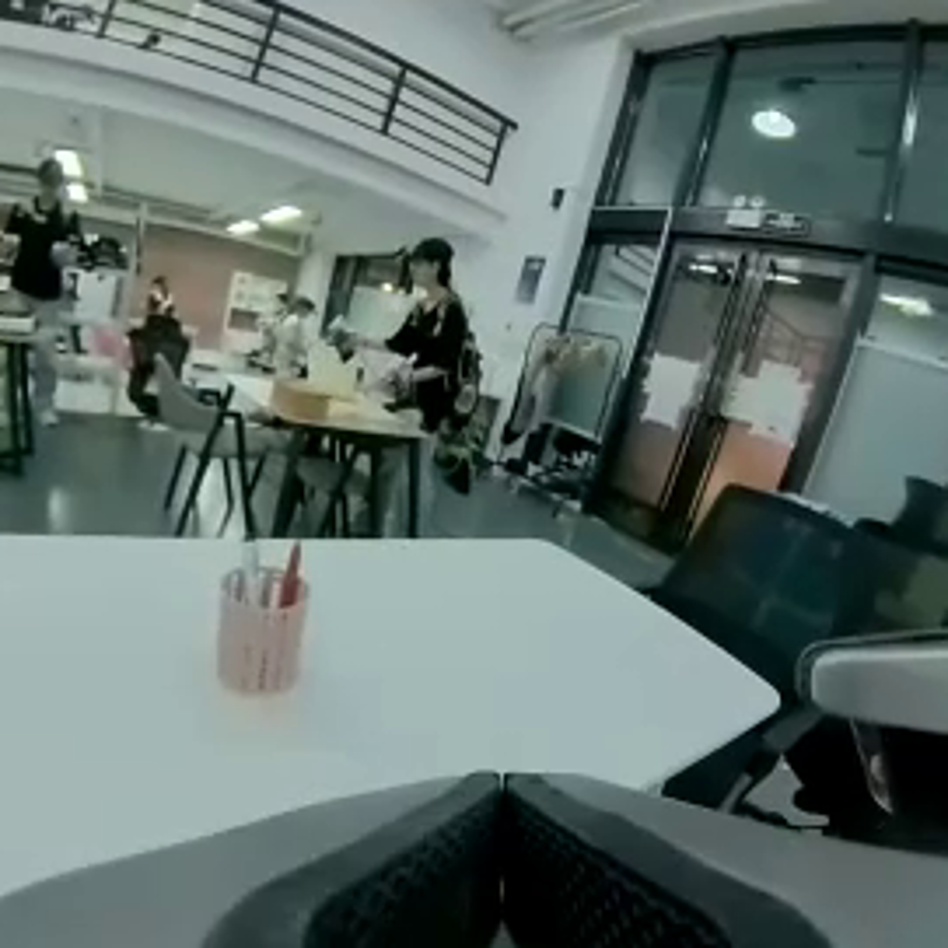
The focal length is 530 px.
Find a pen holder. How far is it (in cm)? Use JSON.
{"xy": [257, 645], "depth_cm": 44.9}
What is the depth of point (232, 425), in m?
2.253
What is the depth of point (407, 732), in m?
0.480
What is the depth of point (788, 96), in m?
3.271
